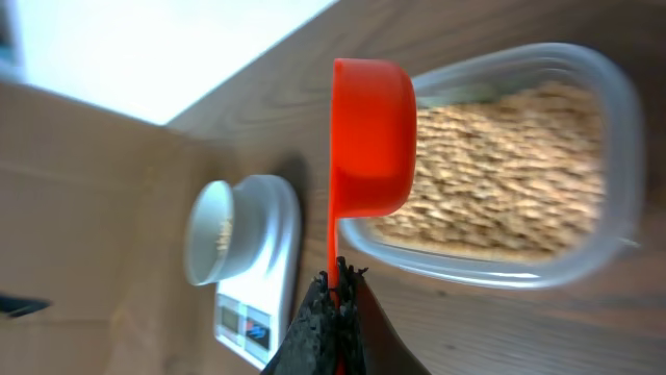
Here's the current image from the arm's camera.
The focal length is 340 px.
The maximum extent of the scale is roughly 219 mm.
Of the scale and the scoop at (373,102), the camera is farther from the scale.
